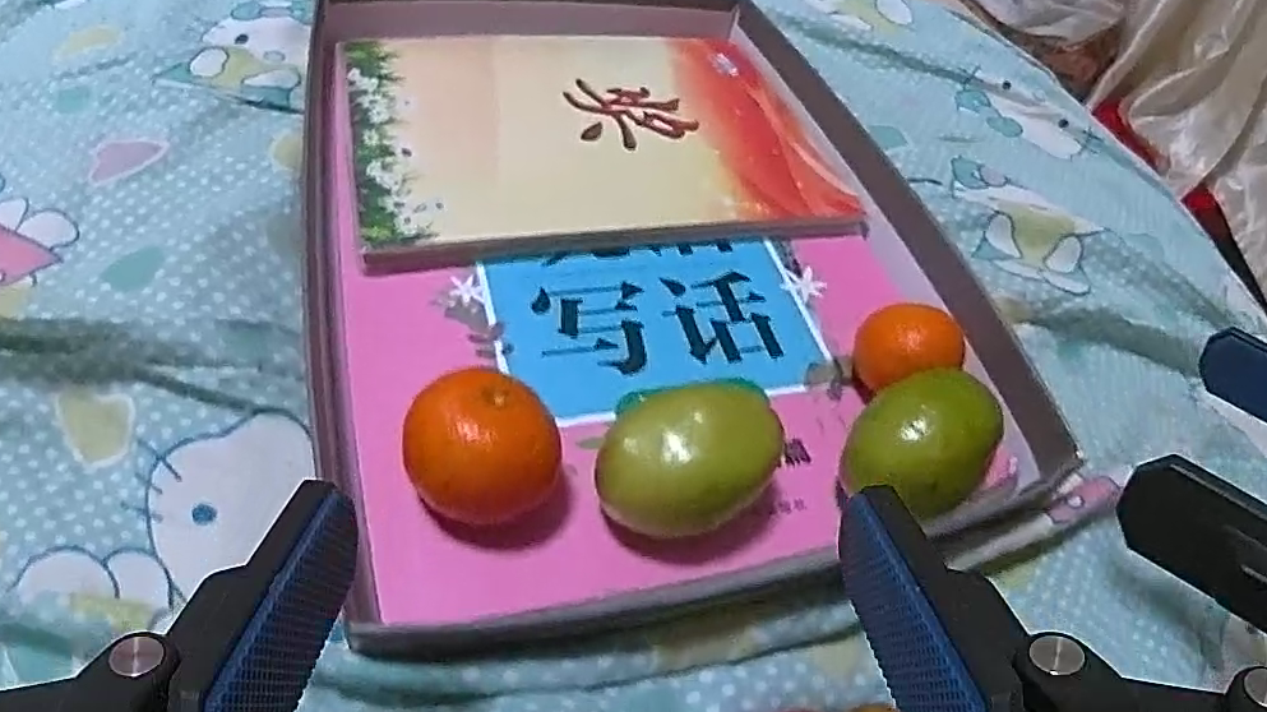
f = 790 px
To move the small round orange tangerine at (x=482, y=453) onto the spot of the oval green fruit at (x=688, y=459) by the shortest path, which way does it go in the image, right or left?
right
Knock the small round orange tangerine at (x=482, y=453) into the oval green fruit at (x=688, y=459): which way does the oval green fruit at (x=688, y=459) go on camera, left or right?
right
